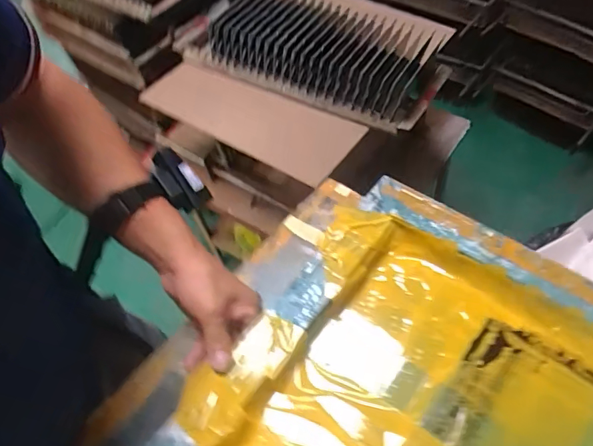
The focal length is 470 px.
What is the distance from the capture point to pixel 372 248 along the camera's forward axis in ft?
1.663

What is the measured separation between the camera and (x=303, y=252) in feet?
1.876

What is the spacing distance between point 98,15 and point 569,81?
4.603ft

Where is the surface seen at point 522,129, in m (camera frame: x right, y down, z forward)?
(0.888, -0.365, 1.765)

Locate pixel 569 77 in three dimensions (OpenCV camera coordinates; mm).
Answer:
(909, -486, 1487)

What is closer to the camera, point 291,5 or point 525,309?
point 525,309

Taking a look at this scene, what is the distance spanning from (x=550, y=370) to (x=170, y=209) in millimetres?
405

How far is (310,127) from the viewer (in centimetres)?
83.1

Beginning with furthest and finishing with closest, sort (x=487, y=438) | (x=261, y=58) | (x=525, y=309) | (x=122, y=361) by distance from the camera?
(x=261, y=58) > (x=122, y=361) > (x=525, y=309) > (x=487, y=438)

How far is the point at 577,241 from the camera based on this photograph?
0.868 meters

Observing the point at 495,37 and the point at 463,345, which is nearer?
the point at 463,345

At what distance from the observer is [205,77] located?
0.968m

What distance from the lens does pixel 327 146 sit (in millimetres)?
801

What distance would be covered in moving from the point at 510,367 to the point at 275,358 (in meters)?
0.227

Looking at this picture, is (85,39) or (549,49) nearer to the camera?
(85,39)

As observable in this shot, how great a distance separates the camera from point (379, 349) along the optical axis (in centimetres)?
46.0

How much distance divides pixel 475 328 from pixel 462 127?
76.4cm

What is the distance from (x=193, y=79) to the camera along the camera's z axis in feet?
3.214

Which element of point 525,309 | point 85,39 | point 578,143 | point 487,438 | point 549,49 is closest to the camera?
point 487,438

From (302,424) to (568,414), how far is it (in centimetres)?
24.6

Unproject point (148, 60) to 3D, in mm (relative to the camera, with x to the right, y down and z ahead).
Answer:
(-313, -347, 1057)

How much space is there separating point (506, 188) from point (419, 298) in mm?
1664

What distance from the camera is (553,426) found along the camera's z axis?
0.395 metres
